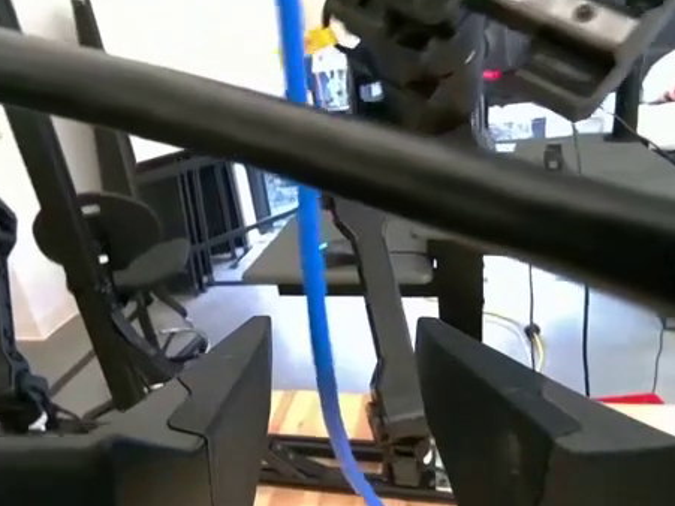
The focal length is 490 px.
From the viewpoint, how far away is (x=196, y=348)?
2.177m

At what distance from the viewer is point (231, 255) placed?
3254mm

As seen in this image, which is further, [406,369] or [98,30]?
[98,30]

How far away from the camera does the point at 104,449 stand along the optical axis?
0.033 m

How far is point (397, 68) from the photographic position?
235mm

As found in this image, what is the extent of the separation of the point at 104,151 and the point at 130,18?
719 millimetres

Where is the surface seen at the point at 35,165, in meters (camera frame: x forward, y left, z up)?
(0.495, 0.328, 0.095)

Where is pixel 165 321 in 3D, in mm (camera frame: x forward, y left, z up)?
(2566, 942, -372)

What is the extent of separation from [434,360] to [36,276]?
308.3cm

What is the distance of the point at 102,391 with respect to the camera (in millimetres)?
2178

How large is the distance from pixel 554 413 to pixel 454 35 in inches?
7.61

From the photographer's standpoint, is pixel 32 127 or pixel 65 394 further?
pixel 65 394

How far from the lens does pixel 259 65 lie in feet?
9.225

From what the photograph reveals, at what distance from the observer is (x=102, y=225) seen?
1.519m

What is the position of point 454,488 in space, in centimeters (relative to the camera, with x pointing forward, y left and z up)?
(8.7, -2.1, -4.2)

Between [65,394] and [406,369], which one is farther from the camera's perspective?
[65,394]

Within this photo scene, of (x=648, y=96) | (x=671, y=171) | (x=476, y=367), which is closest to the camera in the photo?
(x=476, y=367)

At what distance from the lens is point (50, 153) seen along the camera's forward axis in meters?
0.493

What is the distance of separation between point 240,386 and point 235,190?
3164 mm

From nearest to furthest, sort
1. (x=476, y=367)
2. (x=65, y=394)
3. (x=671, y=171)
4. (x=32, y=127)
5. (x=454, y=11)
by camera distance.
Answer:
(x=476, y=367)
(x=454, y=11)
(x=32, y=127)
(x=671, y=171)
(x=65, y=394)

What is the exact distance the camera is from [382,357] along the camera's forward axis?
54.4cm

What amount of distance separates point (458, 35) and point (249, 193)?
3.116 m

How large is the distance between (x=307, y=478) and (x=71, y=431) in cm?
41.1
